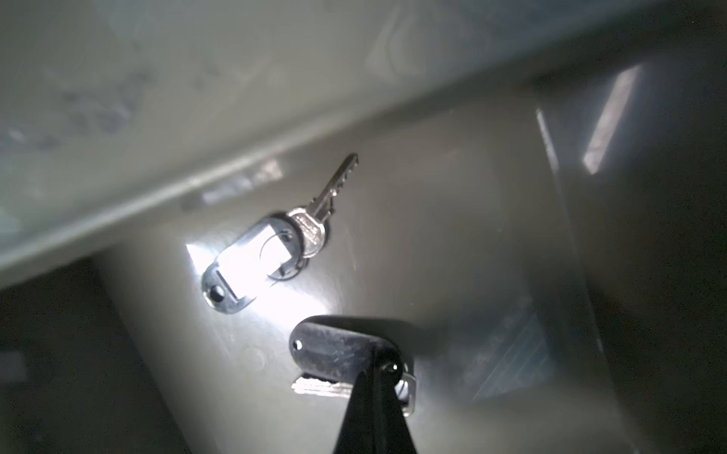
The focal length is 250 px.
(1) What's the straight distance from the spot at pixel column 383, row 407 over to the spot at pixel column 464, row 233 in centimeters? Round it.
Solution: 6 cm
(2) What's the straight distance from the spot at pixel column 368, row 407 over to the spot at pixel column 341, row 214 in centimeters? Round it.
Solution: 6 cm
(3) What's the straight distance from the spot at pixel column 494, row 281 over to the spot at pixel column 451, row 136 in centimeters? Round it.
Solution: 5 cm
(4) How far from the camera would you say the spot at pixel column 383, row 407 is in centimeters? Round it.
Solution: 7 cm
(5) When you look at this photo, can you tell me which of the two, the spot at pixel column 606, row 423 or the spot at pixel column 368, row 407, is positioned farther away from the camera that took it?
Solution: the spot at pixel column 606, row 423
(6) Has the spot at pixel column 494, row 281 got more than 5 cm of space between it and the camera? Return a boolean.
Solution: true
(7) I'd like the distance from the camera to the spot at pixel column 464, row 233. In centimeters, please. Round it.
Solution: 10 cm
